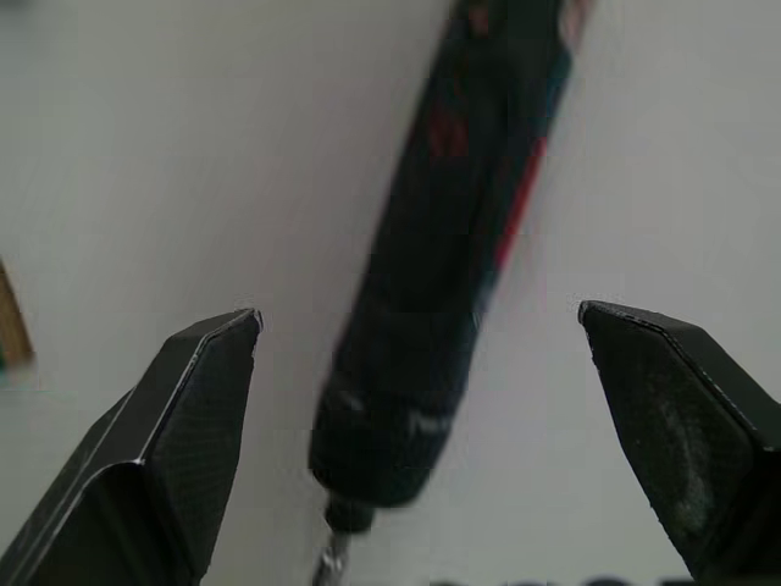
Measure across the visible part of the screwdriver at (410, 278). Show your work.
Physical size ≈ 3.4 cm
Opposite edges: (368, 264), (486, 304)
Size in the image = √((486 - 368)² + (304 - 264)²) = 125 px
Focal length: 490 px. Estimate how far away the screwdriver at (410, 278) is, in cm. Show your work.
Depth = focal length · physical size / size in the image = 490 · 3.4 / 125 = 13.3 cm
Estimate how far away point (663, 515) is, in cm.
7.5
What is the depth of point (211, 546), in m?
0.074
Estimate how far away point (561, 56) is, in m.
0.131
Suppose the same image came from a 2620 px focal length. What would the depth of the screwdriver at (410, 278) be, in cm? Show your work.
Depth = focal length · physical size / size in the image = 2620 · 3.4 / 125 = 71.3 cm
